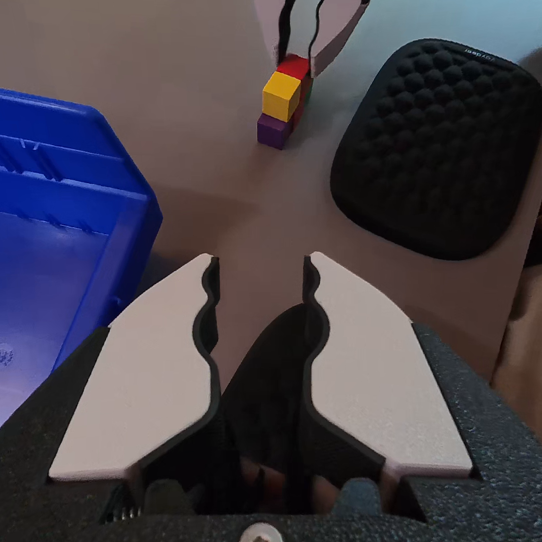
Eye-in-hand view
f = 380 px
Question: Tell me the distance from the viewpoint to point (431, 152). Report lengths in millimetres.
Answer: 267 millimetres.

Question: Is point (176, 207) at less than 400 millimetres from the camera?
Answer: Yes.

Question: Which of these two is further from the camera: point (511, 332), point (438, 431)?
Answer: Point (511, 332).

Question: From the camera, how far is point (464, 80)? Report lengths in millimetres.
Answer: 293 millimetres.

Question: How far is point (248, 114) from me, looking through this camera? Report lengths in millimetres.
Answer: 302 millimetres.

